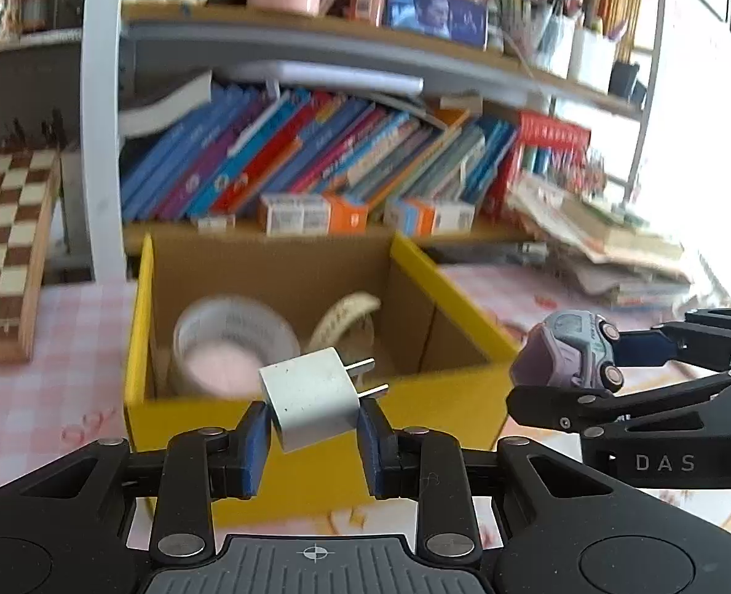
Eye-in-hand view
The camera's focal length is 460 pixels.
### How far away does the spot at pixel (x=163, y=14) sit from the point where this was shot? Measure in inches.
It's about 15.4 inches away.

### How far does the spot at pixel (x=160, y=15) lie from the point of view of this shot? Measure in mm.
I'd say 392 millimeters.

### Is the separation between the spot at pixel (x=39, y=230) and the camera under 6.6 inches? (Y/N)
N

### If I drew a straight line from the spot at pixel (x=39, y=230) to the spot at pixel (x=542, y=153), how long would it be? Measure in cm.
It's about 86.9 centimeters.

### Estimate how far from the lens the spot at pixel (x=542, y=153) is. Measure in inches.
Estimated at 33.5 inches.

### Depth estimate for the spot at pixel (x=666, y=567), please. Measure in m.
Roughly 0.048 meters.

